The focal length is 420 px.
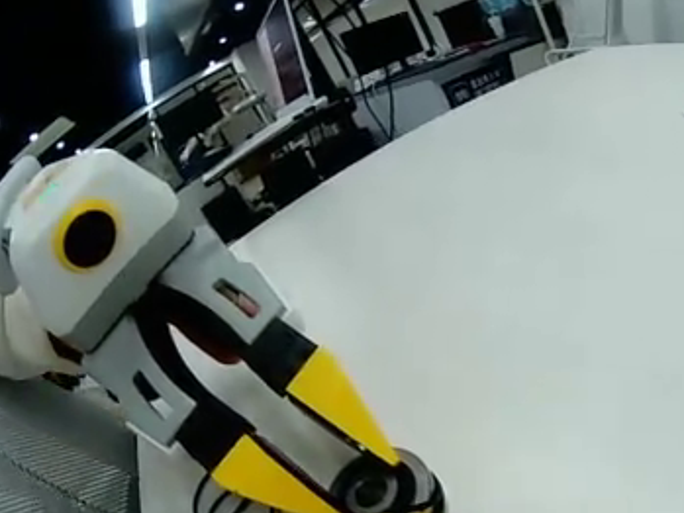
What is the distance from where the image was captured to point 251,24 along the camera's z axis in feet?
15.844

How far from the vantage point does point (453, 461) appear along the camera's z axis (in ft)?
0.467

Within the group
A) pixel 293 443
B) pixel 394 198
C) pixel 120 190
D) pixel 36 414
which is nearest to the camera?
pixel 120 190

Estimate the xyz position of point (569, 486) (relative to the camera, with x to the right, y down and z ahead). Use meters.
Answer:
(0.076, 0.075, 0.108)

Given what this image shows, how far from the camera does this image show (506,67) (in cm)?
205.6

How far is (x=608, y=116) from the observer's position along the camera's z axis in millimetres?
380

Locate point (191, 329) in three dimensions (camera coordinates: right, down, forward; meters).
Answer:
(-0.073, 0.033, 0.190)

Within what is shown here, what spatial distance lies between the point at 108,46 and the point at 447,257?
15.336 ft

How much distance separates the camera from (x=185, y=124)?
360.6 centimetres

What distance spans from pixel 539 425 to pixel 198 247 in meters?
0.162

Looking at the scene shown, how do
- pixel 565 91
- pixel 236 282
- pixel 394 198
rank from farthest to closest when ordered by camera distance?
pixel 565 91, pixel 394 198, pixel 236 282

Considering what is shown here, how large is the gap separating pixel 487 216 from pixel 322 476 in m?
0.222

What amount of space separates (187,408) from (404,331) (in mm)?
131

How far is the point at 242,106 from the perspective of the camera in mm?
4135

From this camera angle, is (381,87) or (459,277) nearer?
(459,277)

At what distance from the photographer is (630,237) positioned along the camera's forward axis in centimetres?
19.8

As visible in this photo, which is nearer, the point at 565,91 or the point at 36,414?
the point at 36,414

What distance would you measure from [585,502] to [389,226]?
0.297 metres

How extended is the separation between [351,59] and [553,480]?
2.773 meters

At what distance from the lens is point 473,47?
2.104 meters

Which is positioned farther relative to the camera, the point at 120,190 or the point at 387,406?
the point at 387,406

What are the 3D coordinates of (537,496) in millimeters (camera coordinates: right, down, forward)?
(65, 80, 112)

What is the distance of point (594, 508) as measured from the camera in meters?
0.096
